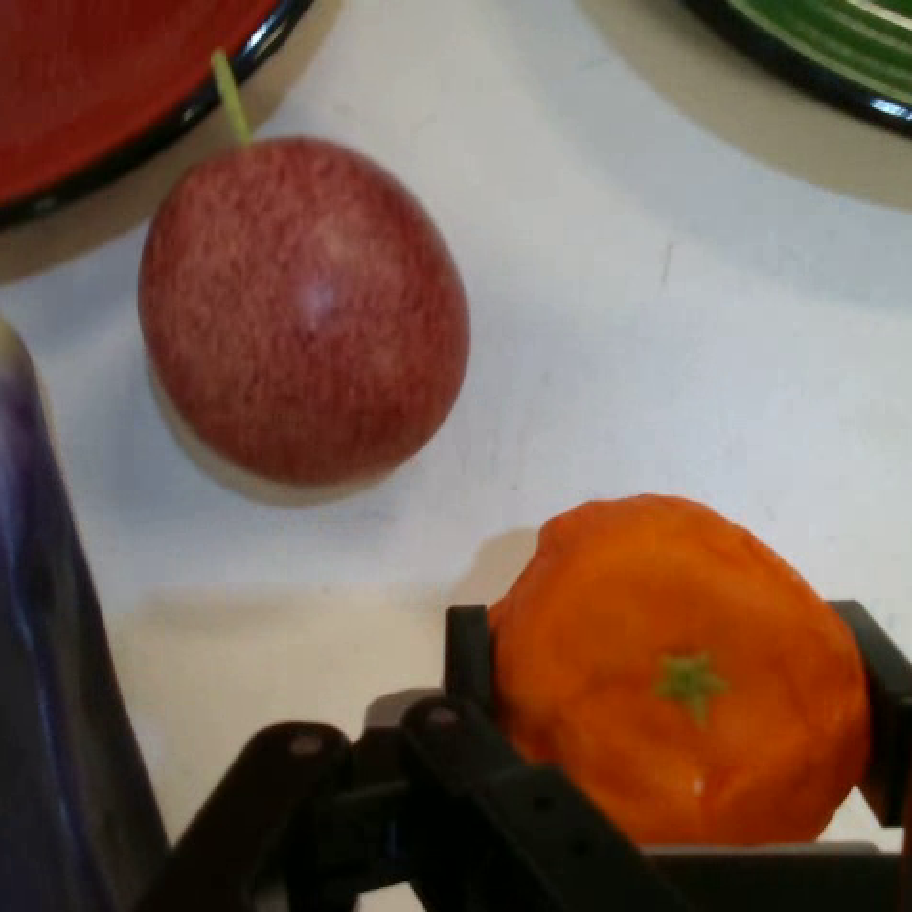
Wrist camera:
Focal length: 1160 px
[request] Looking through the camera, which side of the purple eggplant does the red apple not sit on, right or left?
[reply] Left
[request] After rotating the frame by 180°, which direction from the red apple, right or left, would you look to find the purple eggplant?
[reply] Right
